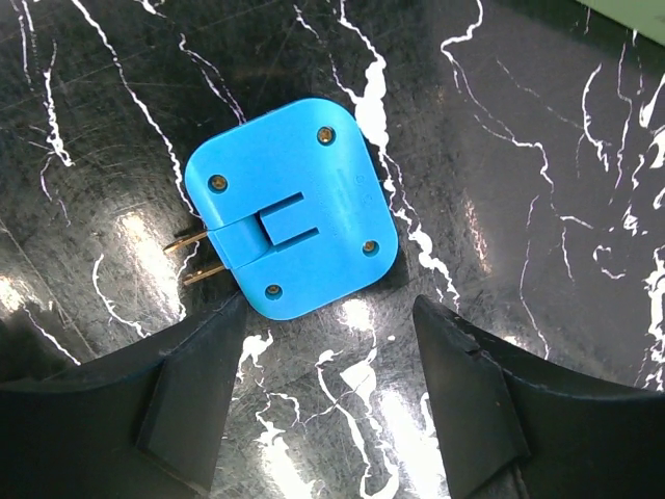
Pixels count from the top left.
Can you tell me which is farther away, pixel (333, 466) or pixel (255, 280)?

Pixel (333, 466).

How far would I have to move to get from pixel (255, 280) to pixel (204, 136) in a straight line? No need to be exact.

About 0.05 m.

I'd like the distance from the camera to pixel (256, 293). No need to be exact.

About 0.14 m.

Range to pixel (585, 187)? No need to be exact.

About 0.16 m.

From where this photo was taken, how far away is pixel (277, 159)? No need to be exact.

About 0.12 m.

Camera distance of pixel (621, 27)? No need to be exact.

About 0.14 m.

